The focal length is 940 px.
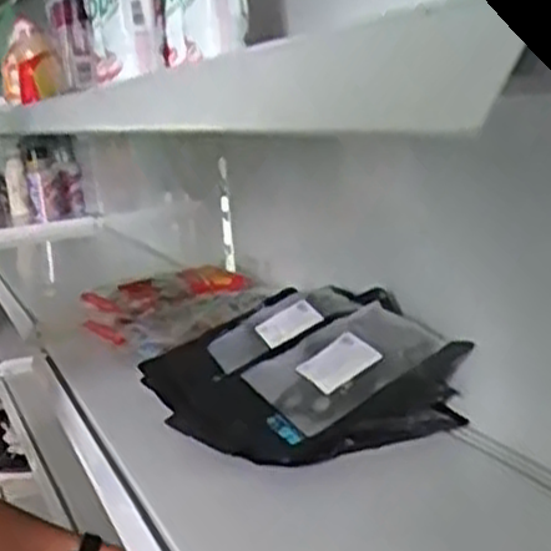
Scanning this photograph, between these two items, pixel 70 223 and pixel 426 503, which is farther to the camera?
pixel 70 223

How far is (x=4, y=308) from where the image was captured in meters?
2.245

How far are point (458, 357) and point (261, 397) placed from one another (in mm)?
173

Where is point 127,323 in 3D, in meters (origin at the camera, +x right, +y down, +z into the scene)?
(-0.188, 0.061, 1.188)

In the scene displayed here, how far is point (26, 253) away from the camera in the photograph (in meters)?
2.158

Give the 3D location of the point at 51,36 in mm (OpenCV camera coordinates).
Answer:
(-261, -277, 1100)

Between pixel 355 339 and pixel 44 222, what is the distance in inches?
59.19

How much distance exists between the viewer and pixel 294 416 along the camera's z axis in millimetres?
792

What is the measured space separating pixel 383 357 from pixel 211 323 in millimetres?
290

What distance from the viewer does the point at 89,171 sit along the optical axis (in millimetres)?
2246

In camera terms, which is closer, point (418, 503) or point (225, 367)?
point (418, 503)

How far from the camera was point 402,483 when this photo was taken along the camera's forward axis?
706 mm

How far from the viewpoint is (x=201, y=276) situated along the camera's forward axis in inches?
50.14

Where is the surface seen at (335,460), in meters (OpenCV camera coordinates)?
(0.050, 0.152, 0.767)

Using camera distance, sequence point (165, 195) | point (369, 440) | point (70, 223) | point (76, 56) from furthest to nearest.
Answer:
1. point (70, 223)
2. point (165, 195)
3. point (76, 56)
4. point (369, 440)

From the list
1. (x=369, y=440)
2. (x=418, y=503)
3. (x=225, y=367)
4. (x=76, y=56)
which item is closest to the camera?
(x=418, y=503)

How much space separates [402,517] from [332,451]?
0.136m

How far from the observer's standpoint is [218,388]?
2.832 ft

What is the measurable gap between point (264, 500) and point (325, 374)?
14.7 centimetres

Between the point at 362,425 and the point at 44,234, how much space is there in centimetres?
153.0

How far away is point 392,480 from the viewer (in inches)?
27.88

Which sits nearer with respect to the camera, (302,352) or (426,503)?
(426,503)

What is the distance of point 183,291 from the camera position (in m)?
1.212
